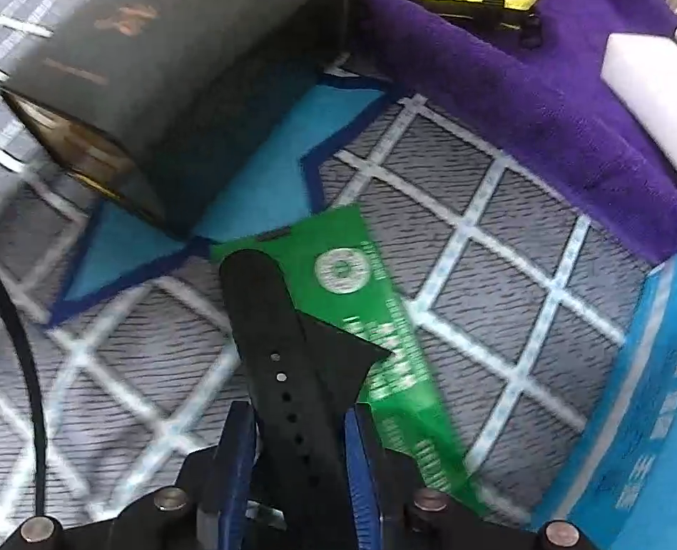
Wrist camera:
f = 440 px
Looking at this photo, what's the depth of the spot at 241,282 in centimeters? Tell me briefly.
Close to 13.7 cm.
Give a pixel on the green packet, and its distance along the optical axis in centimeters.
384,354, 13.7 cm
